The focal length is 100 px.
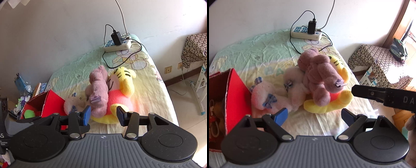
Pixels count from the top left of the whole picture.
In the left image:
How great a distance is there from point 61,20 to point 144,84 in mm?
616

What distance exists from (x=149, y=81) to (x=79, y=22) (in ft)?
1.784

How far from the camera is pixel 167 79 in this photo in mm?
922

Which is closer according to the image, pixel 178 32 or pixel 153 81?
pixel 153 81

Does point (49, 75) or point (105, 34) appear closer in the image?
point (105, 34)

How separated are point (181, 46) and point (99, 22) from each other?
0.716 meters

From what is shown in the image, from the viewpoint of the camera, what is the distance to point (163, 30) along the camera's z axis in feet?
1.738

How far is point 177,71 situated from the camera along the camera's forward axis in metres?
0.825

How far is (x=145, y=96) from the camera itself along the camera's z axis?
0.284 metres

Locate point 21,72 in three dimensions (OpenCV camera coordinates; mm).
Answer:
(-925, -128, 785)

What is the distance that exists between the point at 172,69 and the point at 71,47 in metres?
0.957

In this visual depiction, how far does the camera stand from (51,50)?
2.144 feet

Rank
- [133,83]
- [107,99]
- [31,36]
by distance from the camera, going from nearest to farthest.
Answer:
[107,99]
[133,83]
[31,36]

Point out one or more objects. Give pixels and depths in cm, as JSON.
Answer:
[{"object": "red box", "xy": [51, 102], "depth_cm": 33.6}, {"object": "yellow tiger plush", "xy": [124, 82], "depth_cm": 24.3}, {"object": "power strip", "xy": [118, 46], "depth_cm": 48.5}, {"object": "mauve plush", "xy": [98, 88], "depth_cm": 22.0}, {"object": "green ball", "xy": [29, 113], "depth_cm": 38.1}]

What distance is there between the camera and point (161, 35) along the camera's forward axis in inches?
22.07

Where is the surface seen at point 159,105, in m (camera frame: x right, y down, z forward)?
(0.160, 0.063, 0.244)

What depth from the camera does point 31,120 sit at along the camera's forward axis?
157 mm

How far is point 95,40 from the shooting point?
24.57 inches
